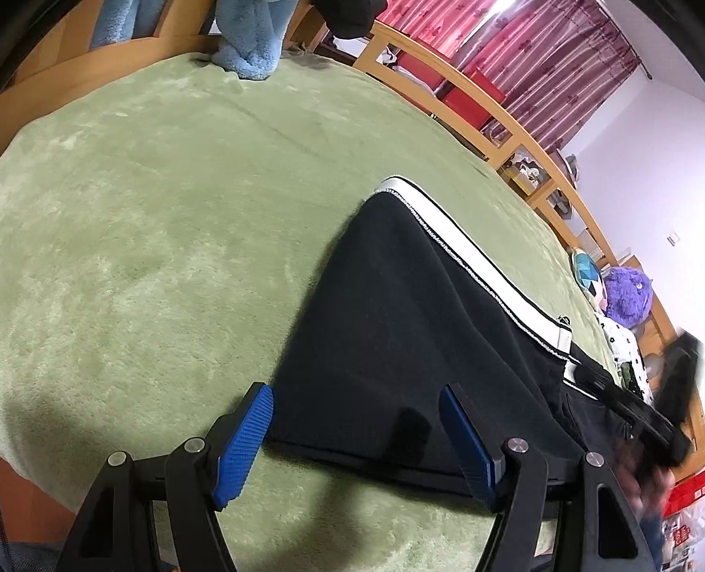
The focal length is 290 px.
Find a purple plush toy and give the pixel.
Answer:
[627,295]

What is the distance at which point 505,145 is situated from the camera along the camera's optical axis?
991mm

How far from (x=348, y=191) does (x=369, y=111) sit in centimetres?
46.7

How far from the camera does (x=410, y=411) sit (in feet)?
0.467

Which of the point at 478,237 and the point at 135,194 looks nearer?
the point at 135,194

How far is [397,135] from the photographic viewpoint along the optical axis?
1.973 feet

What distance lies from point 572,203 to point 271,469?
1545mm

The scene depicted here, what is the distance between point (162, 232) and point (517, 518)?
209mm

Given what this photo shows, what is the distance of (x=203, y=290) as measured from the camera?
0.480 feet

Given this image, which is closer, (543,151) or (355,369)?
(355,369)

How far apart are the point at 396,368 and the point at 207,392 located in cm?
10.1

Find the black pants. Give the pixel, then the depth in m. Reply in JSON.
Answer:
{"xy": [407, 342], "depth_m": 0.171}

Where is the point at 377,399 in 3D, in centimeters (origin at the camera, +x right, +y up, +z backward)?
(1.3, -5.7, -13.9)

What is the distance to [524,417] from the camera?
0.180 m

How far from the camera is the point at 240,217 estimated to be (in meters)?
0.196

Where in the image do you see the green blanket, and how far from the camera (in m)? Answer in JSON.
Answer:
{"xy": [171, 220], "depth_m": 0.159}

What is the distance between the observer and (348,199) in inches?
11.61

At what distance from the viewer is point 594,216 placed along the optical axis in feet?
5.464

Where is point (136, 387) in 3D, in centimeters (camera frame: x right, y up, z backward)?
(-9.7, -4.2, -9.7)

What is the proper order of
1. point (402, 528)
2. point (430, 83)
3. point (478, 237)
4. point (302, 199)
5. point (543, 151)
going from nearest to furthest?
point (402, 528) < point (302, 199) < point (478, 237) < point (543, 151) < point (430, 83)
